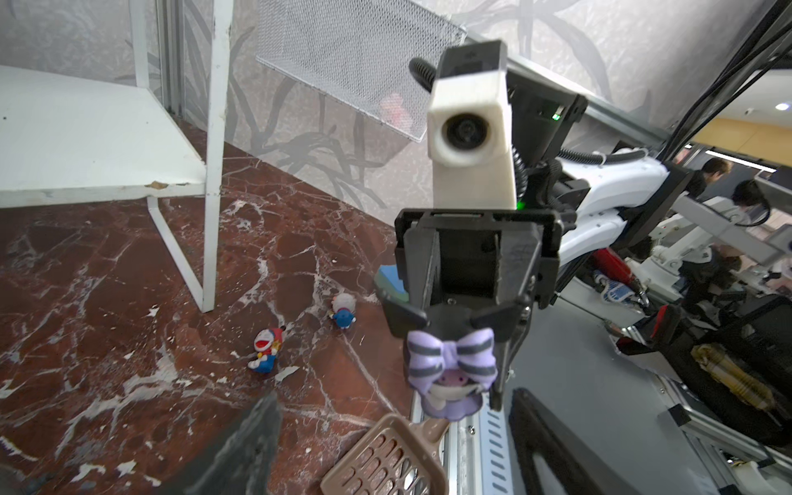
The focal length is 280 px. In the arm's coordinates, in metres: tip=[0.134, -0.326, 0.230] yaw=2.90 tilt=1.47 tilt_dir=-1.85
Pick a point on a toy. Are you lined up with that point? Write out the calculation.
Toy: at (450, 372)
Spot straight below the gripper: below the image
Gap right in the image ≈ 0.017 m
Gap up in the image ≈ 0.008 m
Image right, in the arm's axes = (cos(yaw), sin(yaw)) = (cos(2.90), sin(2.90)) = (-0.971, 0.239)
Image up, in the arm's axes = (-sin(yaw), cos(yaw)) = (-0.239, -0.971)
Move = gap right × image right + gap up × image up = 0.017 × (-0.971, 0.239) + 0.008 × (-0.239, -0.971) = (-0.018, -0.004) m
New position = tip + move = (0.134, -0.326) + (-0.018, -0.004) = (0.116, -0.330) m
Length of the move = √((-0.018)² + (-0.004)²) = 0.018 m
Lined up (within 0.02 m)? 0.018 < 0.02, so yes
